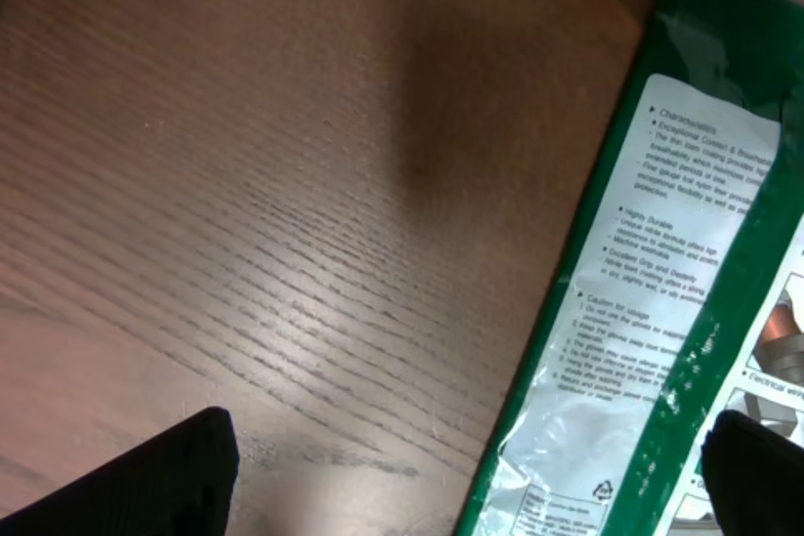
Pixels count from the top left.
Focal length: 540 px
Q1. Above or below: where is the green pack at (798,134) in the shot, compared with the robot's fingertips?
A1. In the shot, the green pack at (798,134) is above the robot's fingertips.

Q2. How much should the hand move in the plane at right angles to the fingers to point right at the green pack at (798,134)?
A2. Adjust 4.6 inches to the right and 1.0 inches up.

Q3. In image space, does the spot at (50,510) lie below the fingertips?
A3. Yes.

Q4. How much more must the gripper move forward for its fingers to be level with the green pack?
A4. Around 4.6 inches to go.

